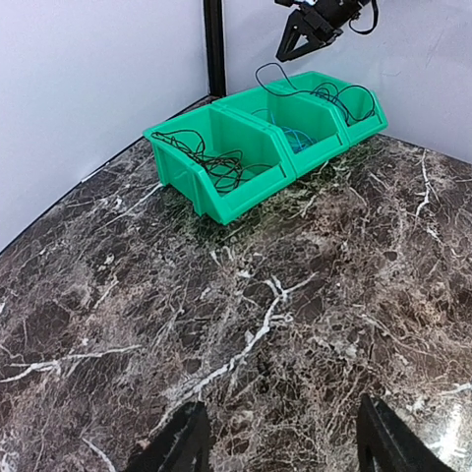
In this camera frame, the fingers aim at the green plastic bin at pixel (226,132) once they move up.
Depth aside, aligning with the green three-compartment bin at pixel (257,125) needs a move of three centimetres left and five centimetres up.
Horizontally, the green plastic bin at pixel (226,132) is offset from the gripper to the left.
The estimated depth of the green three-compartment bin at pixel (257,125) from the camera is forty-two centimetres.
